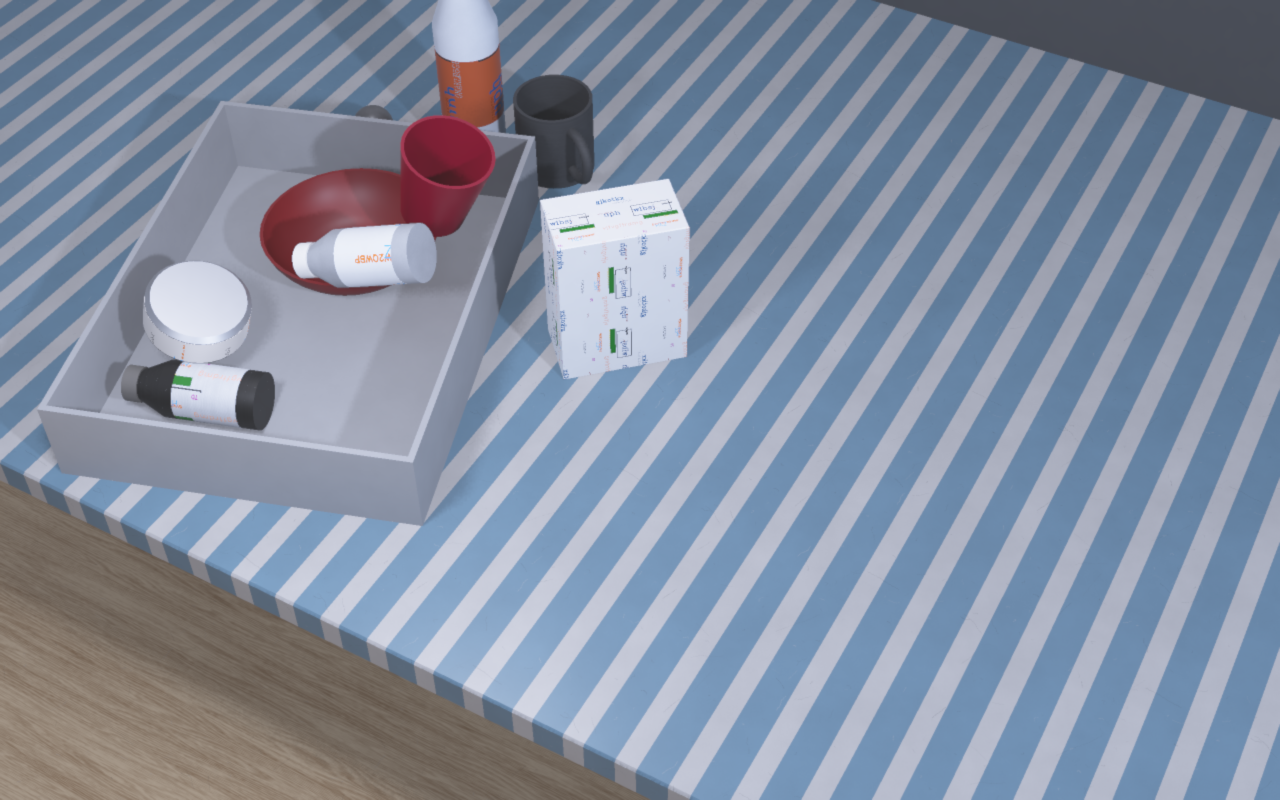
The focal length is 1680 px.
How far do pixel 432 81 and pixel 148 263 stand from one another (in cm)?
39.7

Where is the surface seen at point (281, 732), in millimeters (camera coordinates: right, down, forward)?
(-444, 412, 2081)

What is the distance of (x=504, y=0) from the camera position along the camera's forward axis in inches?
71.20

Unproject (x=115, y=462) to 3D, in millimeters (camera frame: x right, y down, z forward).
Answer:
(-413, 49, 1324)

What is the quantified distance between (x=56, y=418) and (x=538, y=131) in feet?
1.663

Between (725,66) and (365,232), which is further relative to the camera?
(725,66)

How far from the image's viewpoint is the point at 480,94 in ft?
5.133

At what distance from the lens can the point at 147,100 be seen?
1688mm

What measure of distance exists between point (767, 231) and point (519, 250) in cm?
22.9

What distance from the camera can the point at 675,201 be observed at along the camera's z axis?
135.0 centimetres

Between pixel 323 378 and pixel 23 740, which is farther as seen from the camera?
pixel 23 740

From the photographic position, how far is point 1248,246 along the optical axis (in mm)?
1529

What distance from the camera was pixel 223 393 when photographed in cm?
134.4

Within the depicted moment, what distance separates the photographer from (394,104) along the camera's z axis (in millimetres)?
1682

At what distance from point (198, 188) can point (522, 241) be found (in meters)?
0.298

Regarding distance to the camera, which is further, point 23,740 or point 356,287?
point 23,740

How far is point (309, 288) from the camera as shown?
4.756 feet
